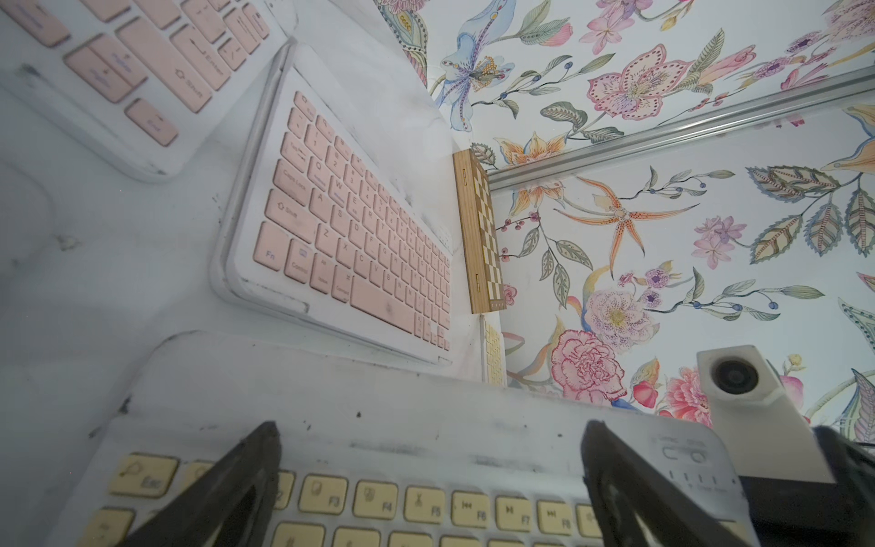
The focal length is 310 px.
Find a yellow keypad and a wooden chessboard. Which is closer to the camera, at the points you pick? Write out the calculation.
Yellow keypad: pixel (144, 473), depth: about 7.9 cm
Wooden chessboard: pixel (472, 181), depth: about 47.4 cm
Comparison: 7.9 < 47.4
Closer: yellow keypad
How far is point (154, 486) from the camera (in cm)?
7.9
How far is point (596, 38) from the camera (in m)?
0.437
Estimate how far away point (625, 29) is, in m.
0.426
